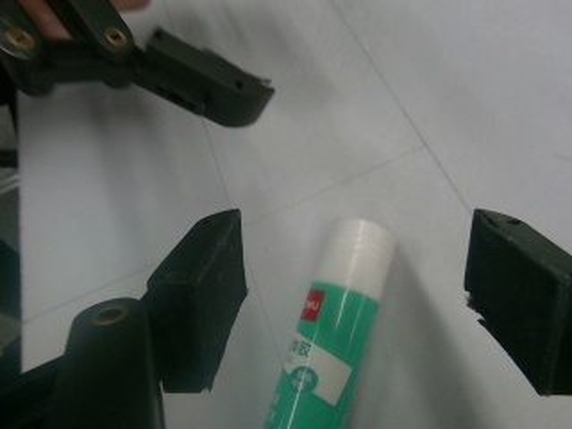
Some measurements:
[request] Estimate the camera's range to pixel (531, 131). Answer in a sentence.
[reply] The camera is 15.7 cm from pixel (531, 131).
[request] Can you see whether pixel (563, 385) or pixel (313, 158) is farther from the camera? Tell me briefly.
[reply] pixel (313, 158)
[request] What distance separates pixel (25, 181) from the camera? Answer in a sentence.
[reply] Its depth is about 21.8 cm.
[request] In this picture, how far from the camera is pixel (176, 238)? Tell me briefly.
[reply] About 18.1 cm.
[request] Which one's further back, pixel (109, 231) or pixel (108, 43)? Tell me briefly.
[reply] Pixel (109, 231).
